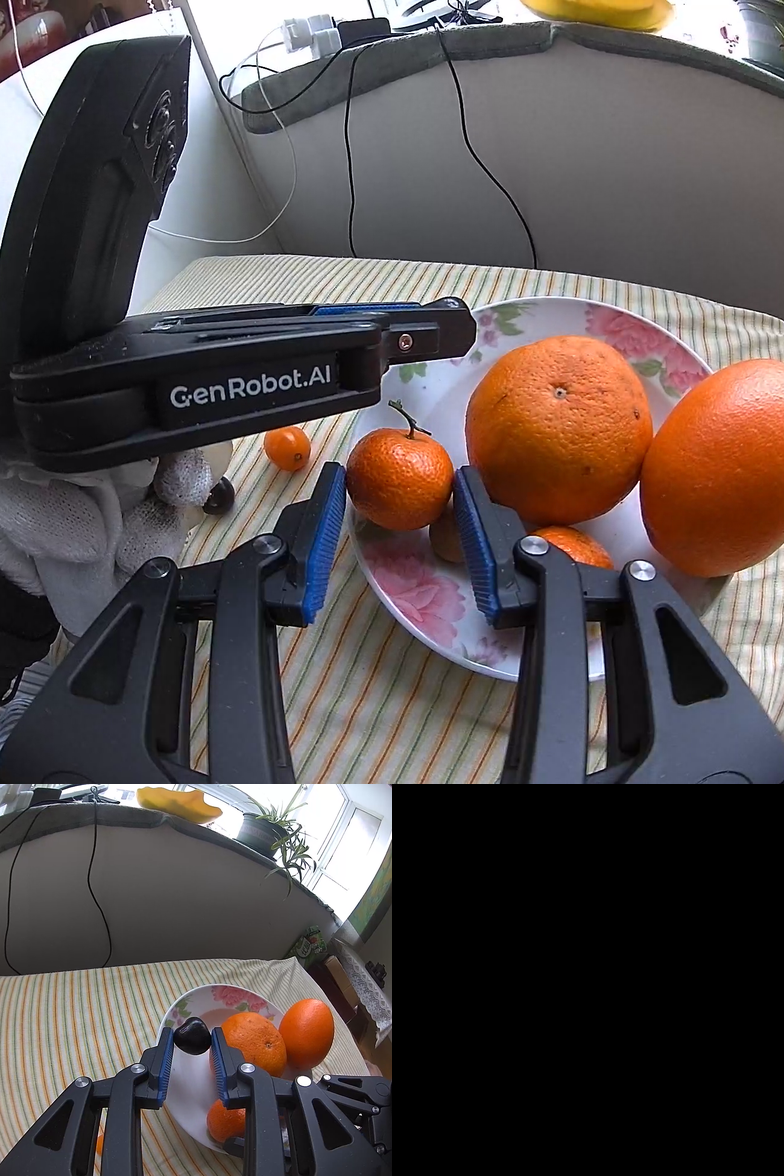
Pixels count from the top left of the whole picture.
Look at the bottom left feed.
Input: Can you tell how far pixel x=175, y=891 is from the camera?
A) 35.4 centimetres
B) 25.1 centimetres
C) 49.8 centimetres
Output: A
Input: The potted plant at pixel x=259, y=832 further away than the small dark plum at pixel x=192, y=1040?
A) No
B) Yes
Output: B
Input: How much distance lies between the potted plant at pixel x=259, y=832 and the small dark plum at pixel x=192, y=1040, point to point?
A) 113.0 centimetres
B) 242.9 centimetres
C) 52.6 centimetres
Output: C
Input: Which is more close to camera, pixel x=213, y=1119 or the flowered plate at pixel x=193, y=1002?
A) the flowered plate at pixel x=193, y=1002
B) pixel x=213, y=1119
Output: B
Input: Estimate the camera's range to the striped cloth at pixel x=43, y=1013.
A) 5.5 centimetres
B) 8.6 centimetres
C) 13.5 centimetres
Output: C
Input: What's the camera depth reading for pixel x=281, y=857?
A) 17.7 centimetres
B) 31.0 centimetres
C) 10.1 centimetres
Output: B
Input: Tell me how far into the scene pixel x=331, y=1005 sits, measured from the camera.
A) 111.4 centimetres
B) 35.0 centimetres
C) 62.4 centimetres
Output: B
